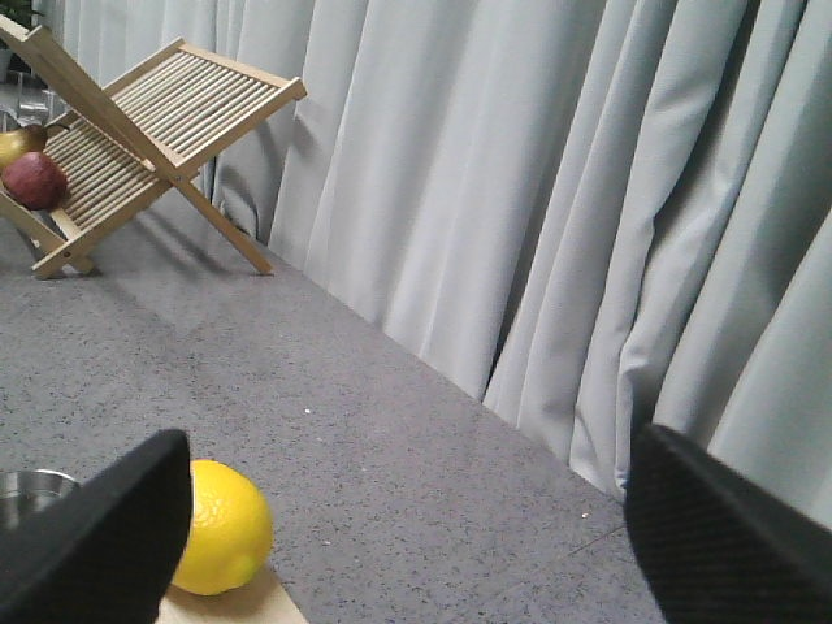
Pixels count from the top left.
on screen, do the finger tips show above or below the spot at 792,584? Above.
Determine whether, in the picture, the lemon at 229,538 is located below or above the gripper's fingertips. Below.
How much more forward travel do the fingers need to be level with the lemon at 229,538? 17.5 centimetres.
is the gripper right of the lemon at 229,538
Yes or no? Yes.
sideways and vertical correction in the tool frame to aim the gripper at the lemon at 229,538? 9.9 centimetres to the left; 16.7 centimetres down.
